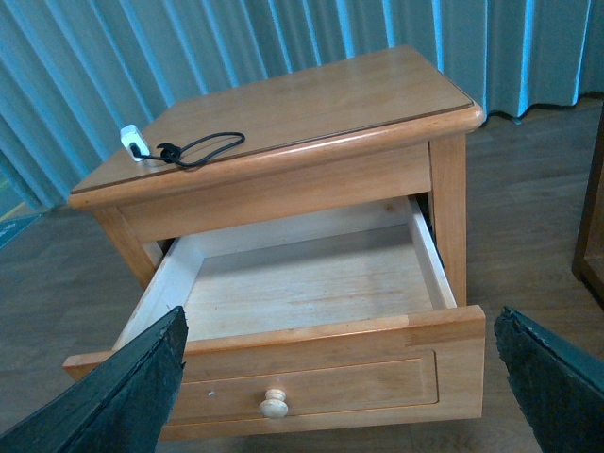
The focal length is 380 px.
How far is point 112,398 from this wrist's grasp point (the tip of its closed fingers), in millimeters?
55

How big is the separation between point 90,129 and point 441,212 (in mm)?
1620

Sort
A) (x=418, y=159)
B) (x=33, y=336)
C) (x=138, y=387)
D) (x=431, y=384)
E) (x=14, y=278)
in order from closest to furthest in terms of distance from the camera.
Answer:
(x=138, y=387)
(x=431, y=384)
(x=418, y=159)
(x=33, y=336)
(x=14, y=278)

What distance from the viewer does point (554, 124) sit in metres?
1.260

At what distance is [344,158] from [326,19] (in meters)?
1.037

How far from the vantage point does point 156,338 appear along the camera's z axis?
0.268ft

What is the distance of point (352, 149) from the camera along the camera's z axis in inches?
15.21

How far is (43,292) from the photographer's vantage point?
1.280 meters

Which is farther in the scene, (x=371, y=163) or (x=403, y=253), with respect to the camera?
(x=403, y=253)

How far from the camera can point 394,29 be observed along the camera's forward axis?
1233mm

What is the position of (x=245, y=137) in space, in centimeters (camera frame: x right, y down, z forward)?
(-6.9, -11.3, 45.3)

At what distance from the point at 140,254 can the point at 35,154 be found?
159.0 cm

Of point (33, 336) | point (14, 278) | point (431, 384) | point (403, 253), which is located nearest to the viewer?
point (431, 384)

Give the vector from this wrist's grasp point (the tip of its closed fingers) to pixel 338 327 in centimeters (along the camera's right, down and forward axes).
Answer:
(2.0, 5.4, 19.7)

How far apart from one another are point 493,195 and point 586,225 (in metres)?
0.376

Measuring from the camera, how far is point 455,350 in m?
0.292

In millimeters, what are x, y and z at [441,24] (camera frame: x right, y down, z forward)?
(451, -674, 1212)

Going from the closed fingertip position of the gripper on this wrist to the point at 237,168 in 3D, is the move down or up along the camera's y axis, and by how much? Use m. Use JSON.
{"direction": "up", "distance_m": 0.090}

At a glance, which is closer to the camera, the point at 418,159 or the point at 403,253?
the point at 418,159

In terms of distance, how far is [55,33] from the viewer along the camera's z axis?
135.2cm

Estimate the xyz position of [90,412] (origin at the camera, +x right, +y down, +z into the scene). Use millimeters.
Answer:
(-35, 30, 61)

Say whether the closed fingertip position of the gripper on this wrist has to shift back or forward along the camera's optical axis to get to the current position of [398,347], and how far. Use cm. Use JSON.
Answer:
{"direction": "forward", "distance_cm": 19.3}

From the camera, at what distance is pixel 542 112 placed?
1340 millimetres

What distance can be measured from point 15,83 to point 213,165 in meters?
1.591

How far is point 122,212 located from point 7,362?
908 millimetres

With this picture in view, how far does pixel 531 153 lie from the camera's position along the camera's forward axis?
3.804 ft
